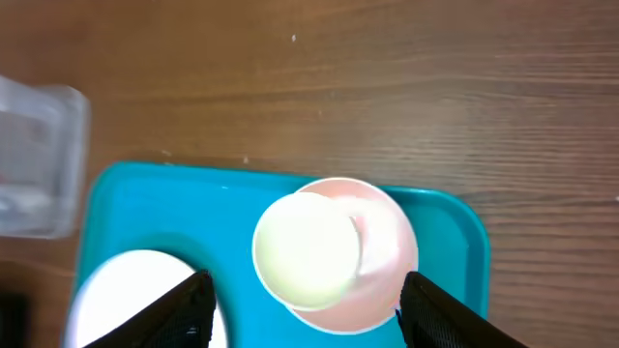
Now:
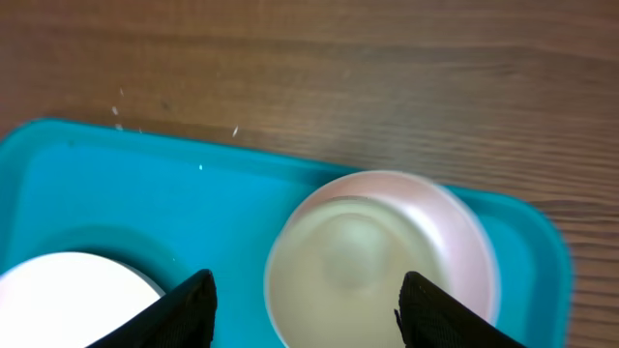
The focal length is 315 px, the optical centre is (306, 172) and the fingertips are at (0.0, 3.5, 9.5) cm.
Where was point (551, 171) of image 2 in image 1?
[476, 169]
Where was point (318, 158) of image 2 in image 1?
[304, 173]
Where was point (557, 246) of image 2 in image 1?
[480, 226]
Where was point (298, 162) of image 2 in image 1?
[289, 178]
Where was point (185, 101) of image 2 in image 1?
[209, 141]
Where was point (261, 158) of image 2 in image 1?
[262, 176]
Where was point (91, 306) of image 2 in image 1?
[157, 289]
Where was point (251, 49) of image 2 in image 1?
[253, 101]
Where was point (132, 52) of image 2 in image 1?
[174, 111]
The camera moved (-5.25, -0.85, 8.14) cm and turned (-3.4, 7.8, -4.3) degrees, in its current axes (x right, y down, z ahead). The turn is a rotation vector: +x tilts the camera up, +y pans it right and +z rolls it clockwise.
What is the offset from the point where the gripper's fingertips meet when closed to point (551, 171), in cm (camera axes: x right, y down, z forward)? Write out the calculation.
Match in image 1: (476, 169)
Lens distortion: small
Without the rotation = (476, 169) rotated by (3.4, -7.8, 4.3) degrees = (425, 161)
Shift in x = 425 - 551 = -126 px
Pixels from centre = 425 - 306 = 119 px
Depth = (focal length × move right - pixels from centre × move ahead) / shift = (315 × (-5.25) - 119 × 8.14) / (-126) = (-1653.75 - 968.66) / (-126) = -2622.41 / (-126) = 20.8 cm
Right of the camera ≈ 16.4 cm
Down from the camera ≈ -0.1 cm
From the fingertips = (right, down, depth) - fingertips = (16.4, -0.1, 20.8) - (0.0, 3.5, 9.5) = (16.4, -3.6, 11.3) cm
Between the fingers? no
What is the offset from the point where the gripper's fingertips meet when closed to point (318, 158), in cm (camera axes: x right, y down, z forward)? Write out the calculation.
Match in image 1: (304, 173)
Lens distortion: small
Without the rotation = (304, 173) rotated by (3.4, -7.8, 4.3) degrees = (261, 152)
Shift in x = 261 - 318 = -57 px
Pixels from centre = 261 - 306 = -45 px
Depth = (focal length × move right - pixels from centre × move ahead) / shift = (315 × (-5.25) - (-45) × 8.14) / (-57) = (-1653.75 - (-366.3)) / (-57) = -1287.45 / (-57) = 22.6 cm
Right of the camera = (x - centre x) × depth / focal length = (318 - 306) × 22.6 / 315 = 0.9 cm
Down from the camera = (y - centre y) × depth / focal length = (158 - 172) × 22.6 / 315 = -1.0 cm
From the fingertips = (right, down, depth) - fingertips = (0.9, -1.0, 22.6) - (0.0, 3.5, 9.5) = (0.9, -4.5, 13.1) cm
Between the fingers? no
